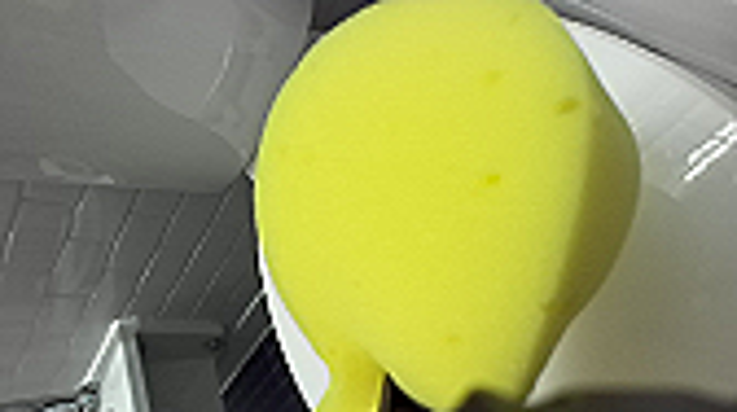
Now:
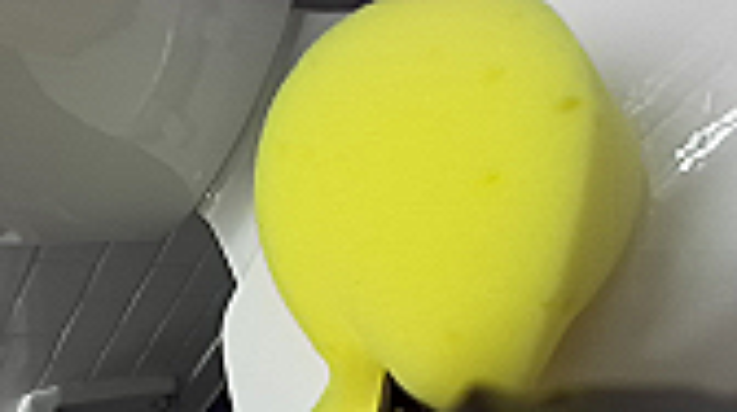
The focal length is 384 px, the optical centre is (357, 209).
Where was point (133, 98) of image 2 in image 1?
[207, 93]
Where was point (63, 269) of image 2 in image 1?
[147, 222]
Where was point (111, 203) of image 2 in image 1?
[189, 164]
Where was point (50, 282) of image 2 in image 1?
[137, 232]
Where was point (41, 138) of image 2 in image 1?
[152, 118]
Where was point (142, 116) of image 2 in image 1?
[211, 105]
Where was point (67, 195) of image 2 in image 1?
[164, 156]
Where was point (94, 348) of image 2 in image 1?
[164, 290]
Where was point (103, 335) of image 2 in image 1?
[171, 279]
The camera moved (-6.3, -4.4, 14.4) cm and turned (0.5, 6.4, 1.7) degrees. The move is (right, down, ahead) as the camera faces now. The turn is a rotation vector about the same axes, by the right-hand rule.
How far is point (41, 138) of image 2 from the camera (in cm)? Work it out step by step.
Match in image 1: (152, 118)
Lens distortion: small
With the camera's turn undone = (152, 118) rotated by (-0.5, -6.4, -1.7) degrees = (91, 122)
Shift in x = 91 - 41 = 50 px
Pixels from centre = 91 - 357 = -266 px
Depth = (focal length · move right - pixels from centre · move ahead) / shift = (384 · (-6.3) - (-266) · 14.4) / 50 = (-2419.2 - (-3830.4)) / 50 = 1411.2 / 50 = 28.2 cm
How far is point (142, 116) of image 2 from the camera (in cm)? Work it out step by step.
Match in image 1: (211, 105)
Lens distortion: small
With the camera's turn undone = (211, 105) rotated by (-0.5, -6.4, -1.7) degrees = (157, 109)
Shift in x = 157 - 142 = 15 px
Pixels from centre = 157 - 357 = -200 px
Depth = (focal length · move right - pixels from centre · move ahead) / shift = (384 · (-6.3) - (-200) · 14.4) / 15 = (-2419.2 - (-2880)) / 15 = 460.8 / 15 = 30.7 cm
